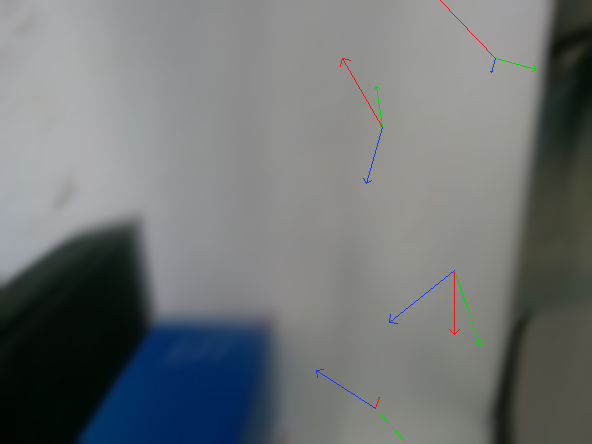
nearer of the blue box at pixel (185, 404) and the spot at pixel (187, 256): blue box at pixel (185, 404)
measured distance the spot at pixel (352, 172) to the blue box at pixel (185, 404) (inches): 5.6
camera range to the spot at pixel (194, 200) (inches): 10.5
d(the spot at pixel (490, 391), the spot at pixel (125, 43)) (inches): 11.6
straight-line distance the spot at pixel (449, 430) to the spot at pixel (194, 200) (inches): 8.7
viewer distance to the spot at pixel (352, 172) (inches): 9.9
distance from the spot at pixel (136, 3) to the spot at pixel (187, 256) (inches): 5.4
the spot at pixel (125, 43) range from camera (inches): 9.5
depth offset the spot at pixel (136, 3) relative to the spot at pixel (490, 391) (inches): -2.2
